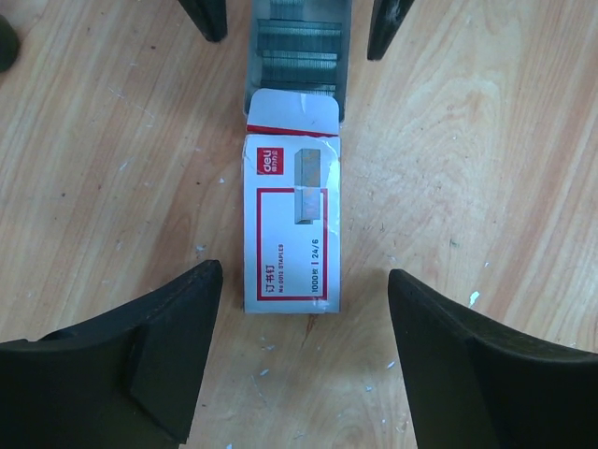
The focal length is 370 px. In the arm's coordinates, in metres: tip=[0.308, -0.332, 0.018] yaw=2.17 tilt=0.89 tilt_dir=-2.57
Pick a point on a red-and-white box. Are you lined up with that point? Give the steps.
Red-and-white box: pixel (291, 159)
Going straight down, the gripper lands at: (302, 273)
Error right in the image ≈ -0.005 m
Error up in the image ≈ 0.044 m
Image right, in the arm's axes = (cos(yaw), sin(yaw)) = (cos(2.17), sin(2.17)) = (-0.564, 0.826)
Image up, in the arm's axes = (-sin(yaw), cos(yaw)) = (-0.826, -0.564)
Move = error right · image right + error up · image up = -0.005 · (-0.564, 0.826) + 0.044 · (-0.826, -0.564) = (-0.034, -0.029) m
Goal = tip + move = (0.308, -0.332) + (-0.034, -0.029) = (0.274, -0.361) m
Length of the move = √((-0.034)² + (-0.029)²) = 0.045 m
Lined up (within 0.02 m)? 0.045 ≥ 0.02, so no
